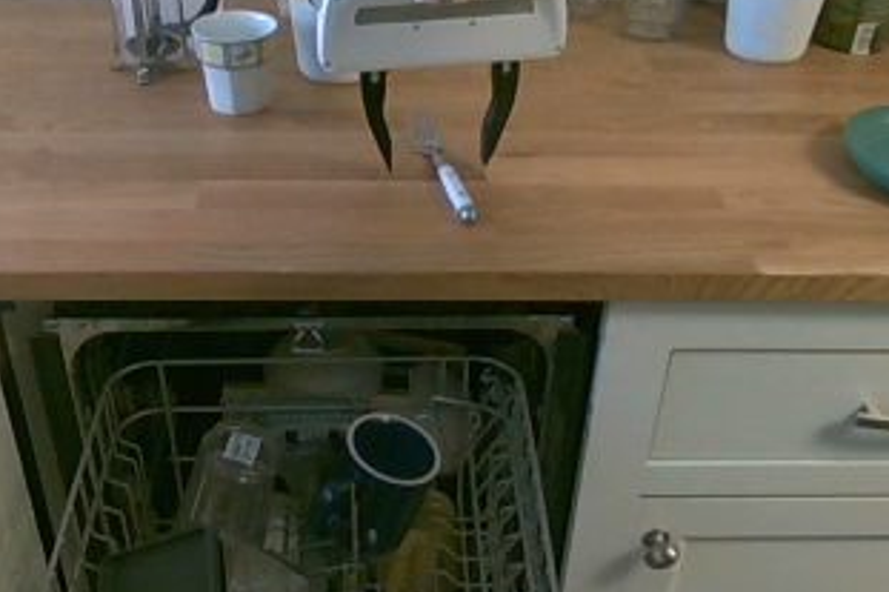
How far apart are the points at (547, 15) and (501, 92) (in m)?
0.075
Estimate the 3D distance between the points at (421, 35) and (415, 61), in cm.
2.2
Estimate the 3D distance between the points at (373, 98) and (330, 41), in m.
0.065
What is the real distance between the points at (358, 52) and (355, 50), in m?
0.003
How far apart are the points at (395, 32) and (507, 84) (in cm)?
10.8
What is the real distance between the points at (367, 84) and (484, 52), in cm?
9.8
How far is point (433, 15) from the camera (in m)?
0.890
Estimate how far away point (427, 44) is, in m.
0.902
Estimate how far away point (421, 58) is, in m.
0.909
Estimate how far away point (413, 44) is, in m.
0.901
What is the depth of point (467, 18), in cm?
89.1
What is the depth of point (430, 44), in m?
0.902
